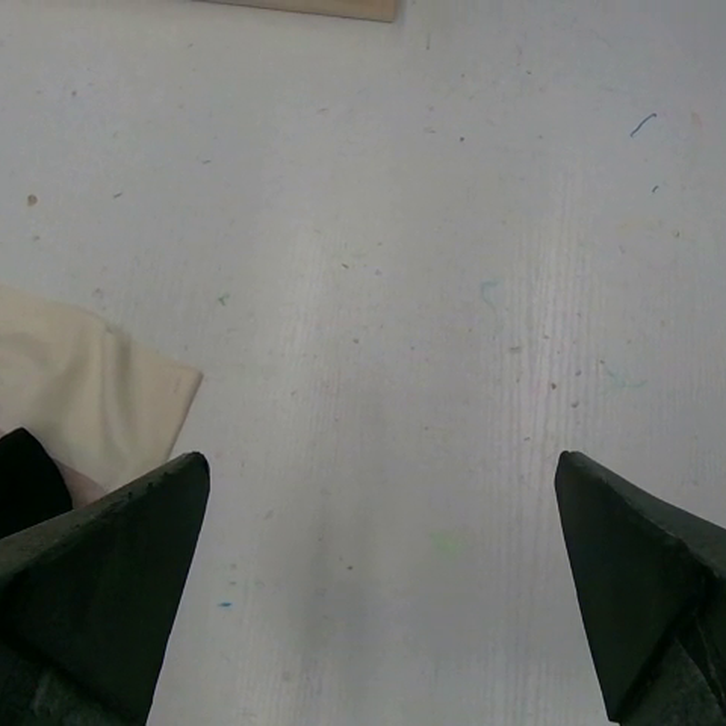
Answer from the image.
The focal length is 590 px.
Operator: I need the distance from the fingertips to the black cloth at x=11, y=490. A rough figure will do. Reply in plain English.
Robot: Close to 9 inches.
